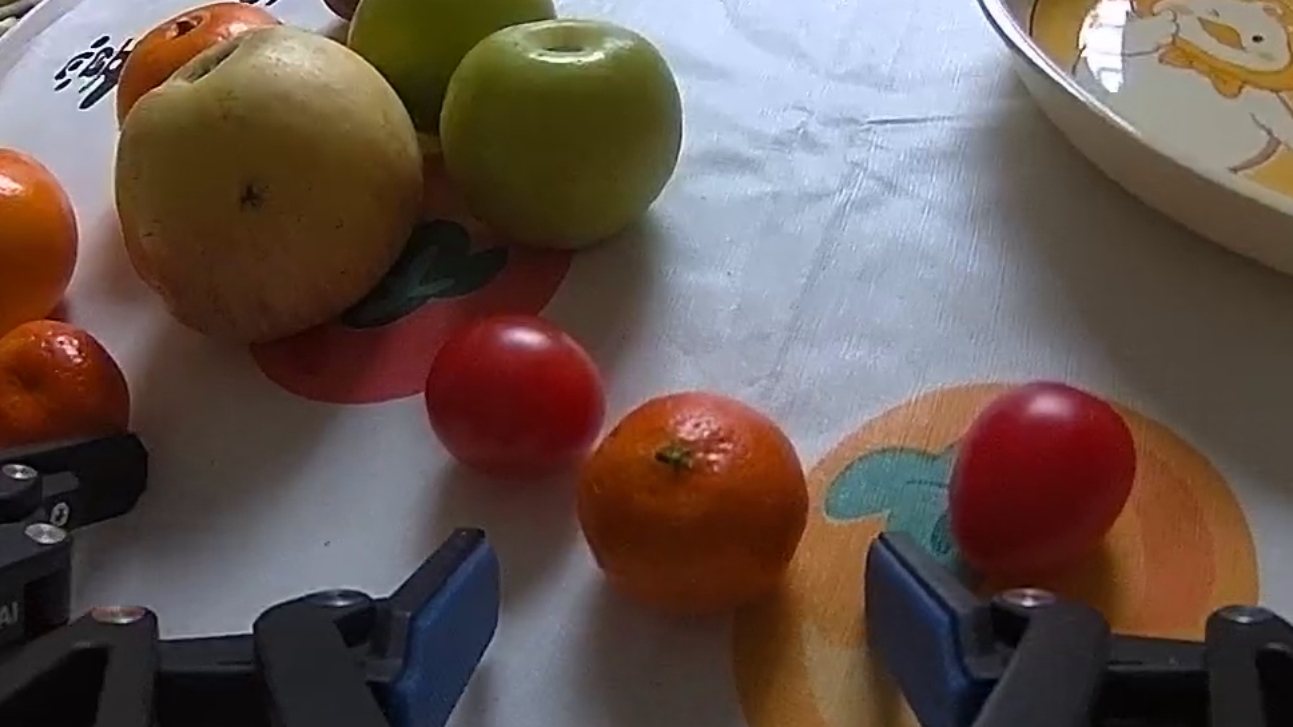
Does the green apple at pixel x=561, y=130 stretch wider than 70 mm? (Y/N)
N
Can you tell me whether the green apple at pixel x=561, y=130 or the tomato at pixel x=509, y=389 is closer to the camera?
the tomato
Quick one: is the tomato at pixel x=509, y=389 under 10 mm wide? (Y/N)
N
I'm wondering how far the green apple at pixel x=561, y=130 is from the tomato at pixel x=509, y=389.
Around 58 mm, point to point.
